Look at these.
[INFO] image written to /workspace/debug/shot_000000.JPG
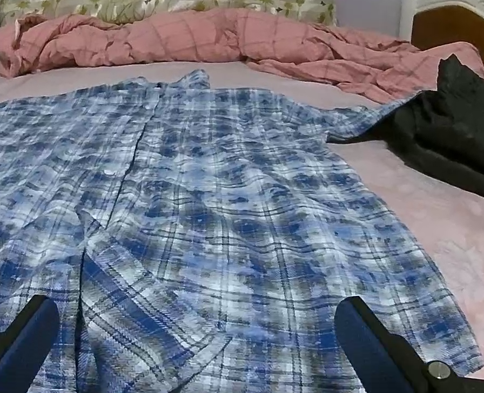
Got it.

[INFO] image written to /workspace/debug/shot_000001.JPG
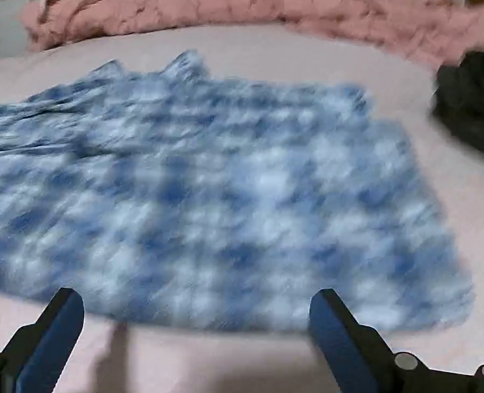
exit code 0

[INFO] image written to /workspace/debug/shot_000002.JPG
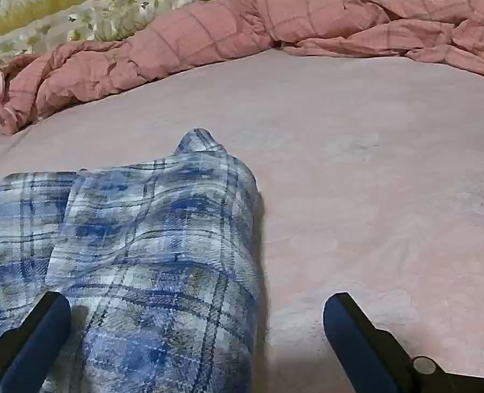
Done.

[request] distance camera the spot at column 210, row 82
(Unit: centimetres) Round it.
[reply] 70cm.
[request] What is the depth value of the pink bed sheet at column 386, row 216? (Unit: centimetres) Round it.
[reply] 22cm.
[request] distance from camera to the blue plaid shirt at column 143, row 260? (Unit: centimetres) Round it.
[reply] 14cm.
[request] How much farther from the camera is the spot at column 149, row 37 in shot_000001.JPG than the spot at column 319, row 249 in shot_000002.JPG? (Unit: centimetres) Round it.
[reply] 68cm.
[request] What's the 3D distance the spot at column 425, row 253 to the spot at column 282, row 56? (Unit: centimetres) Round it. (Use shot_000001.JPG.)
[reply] 54cm.
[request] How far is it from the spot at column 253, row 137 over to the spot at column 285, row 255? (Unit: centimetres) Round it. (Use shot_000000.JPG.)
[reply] 26cm.
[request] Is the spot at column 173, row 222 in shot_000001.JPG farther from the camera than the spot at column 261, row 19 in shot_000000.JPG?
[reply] No.
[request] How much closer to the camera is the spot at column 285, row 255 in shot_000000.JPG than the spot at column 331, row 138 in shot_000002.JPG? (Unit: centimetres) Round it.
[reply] 10cm.
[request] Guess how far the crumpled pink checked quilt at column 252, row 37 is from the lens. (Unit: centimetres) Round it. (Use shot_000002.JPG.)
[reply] 87cm.
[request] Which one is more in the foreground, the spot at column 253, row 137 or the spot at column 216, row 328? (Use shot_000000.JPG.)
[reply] The spot at column 216, row 328.
